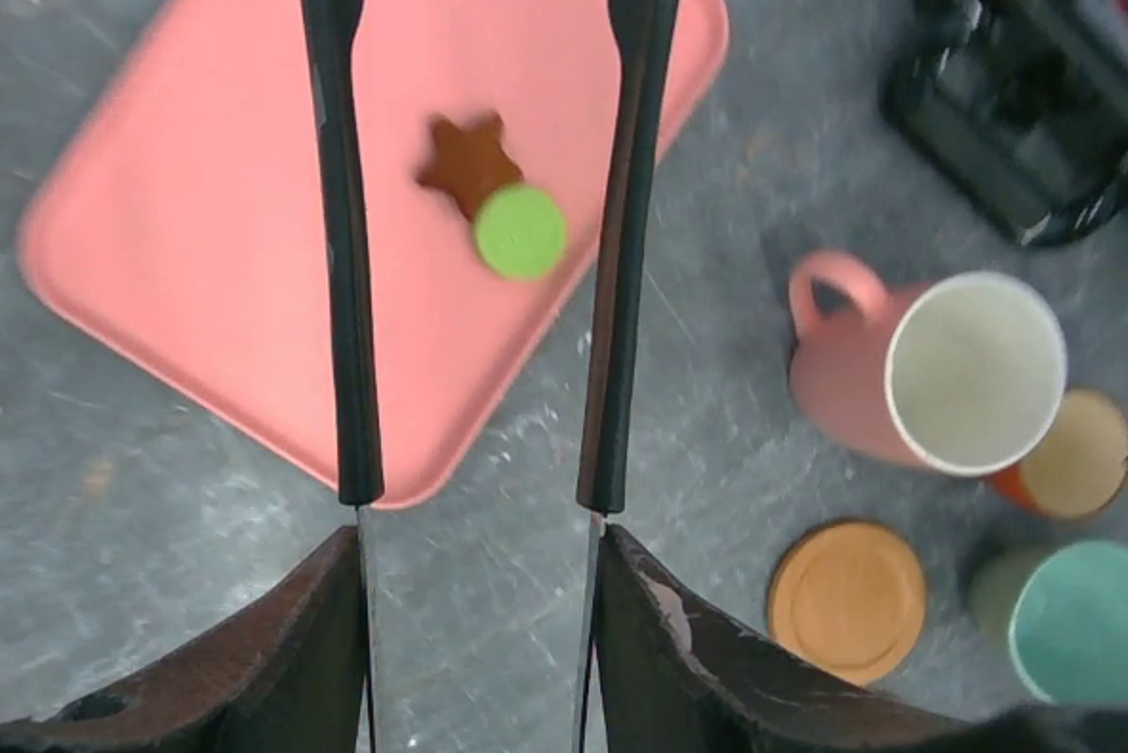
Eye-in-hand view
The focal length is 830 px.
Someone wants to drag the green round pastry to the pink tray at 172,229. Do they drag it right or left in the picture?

Left

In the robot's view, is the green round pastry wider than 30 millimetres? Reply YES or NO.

YES

